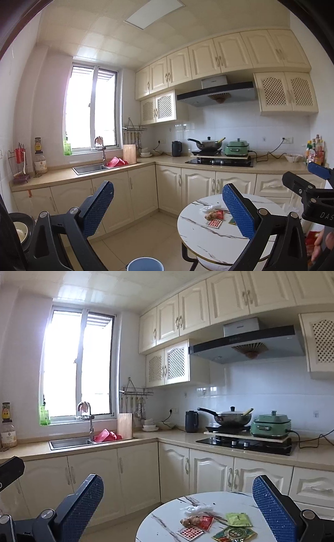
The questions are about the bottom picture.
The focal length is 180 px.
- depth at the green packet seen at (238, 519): 18.3 in
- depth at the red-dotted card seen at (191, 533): 16.9 in
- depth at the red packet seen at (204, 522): 18.7 in
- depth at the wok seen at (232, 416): 50.3 in
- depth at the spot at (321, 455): 30.4 in
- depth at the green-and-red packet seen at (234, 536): 15.3 in
